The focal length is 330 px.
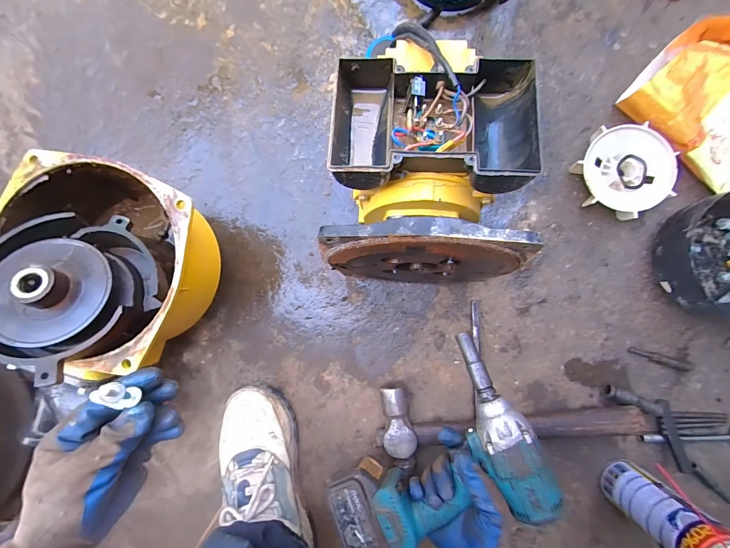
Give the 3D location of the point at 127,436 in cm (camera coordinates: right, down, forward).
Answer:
(-19.7, 13.4, 27.2)

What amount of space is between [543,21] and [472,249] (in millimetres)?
485

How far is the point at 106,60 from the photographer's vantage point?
56.9 centimetres

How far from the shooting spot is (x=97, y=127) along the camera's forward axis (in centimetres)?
56.4

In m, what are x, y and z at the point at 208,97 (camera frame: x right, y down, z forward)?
(-0.264, -0.297, 0.552)

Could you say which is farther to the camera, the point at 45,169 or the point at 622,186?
the point at 622,186

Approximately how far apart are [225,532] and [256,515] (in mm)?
61

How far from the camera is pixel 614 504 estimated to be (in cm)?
46.0

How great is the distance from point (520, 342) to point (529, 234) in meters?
0.269

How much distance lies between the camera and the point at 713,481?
1.543 feet

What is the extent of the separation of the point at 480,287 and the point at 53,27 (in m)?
0.862

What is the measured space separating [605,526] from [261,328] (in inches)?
23.07

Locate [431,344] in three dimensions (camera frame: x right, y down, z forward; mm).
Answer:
(104, 109, 509)

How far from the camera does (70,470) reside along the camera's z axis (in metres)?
0.258

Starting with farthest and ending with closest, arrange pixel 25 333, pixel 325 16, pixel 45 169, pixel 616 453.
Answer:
1. pixel 325 16
2. pixel 616 453
3. pixel 45 169
4. pixel 25 333

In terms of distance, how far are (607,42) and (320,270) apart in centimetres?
59.2

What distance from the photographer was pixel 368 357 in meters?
0.514

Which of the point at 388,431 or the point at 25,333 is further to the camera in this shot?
the point at 388,431

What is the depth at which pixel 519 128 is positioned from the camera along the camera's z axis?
13.40 inches

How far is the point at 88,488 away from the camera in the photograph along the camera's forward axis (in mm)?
254

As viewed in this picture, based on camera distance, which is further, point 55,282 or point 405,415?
point 405,415

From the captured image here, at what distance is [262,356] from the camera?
1.735 feet

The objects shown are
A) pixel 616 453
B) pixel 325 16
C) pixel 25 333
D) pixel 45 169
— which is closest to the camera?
pixel 25 333
